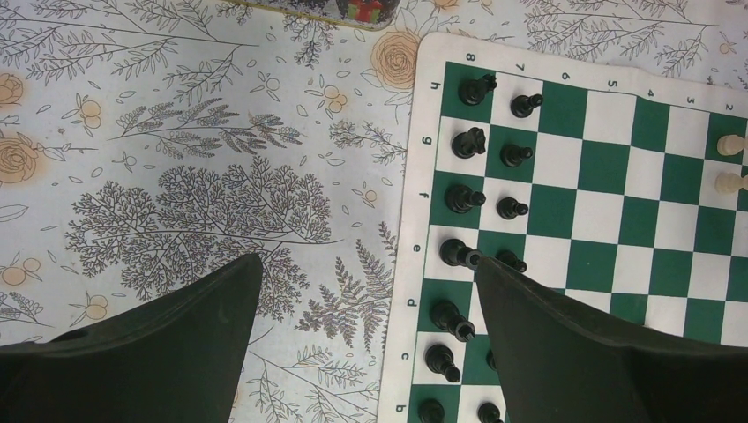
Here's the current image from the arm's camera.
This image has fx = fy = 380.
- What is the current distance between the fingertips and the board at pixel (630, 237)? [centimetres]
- About 23.9 cm from the board.
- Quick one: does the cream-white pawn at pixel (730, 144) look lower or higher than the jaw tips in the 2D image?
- In the 2D image, the cream-white pawn at pixel (730, 144) appears higher than the jaw tips.
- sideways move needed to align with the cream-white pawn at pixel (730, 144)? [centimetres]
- 27.5 cm right, more or less.
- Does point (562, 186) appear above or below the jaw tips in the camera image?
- Point (562, 186) appears above the jaw tips in the camera image.
